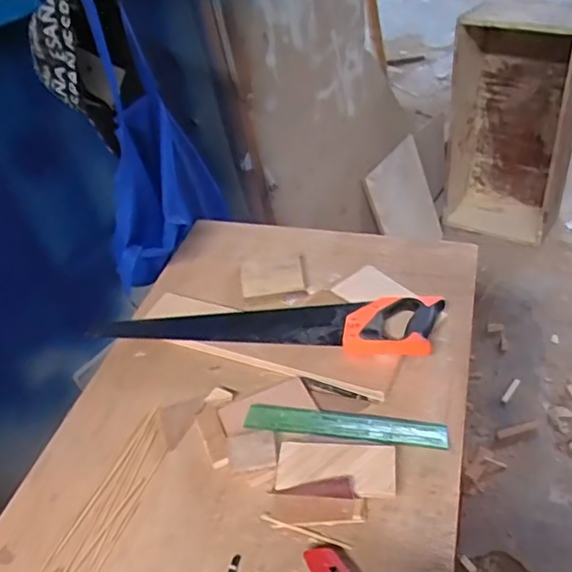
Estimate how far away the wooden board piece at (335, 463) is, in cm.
70.4
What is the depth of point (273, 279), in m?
0.980
